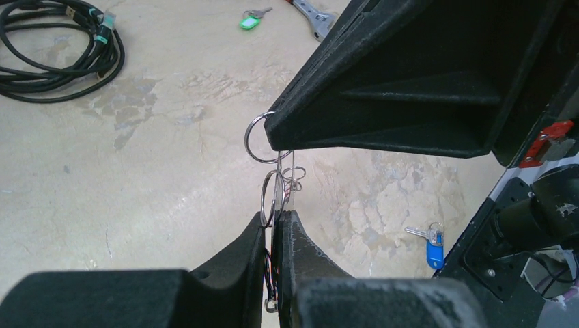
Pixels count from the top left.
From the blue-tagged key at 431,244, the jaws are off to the left as seen in the photo.
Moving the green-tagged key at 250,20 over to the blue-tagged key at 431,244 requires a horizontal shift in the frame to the right.
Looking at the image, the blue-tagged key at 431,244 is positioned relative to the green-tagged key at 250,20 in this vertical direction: down.
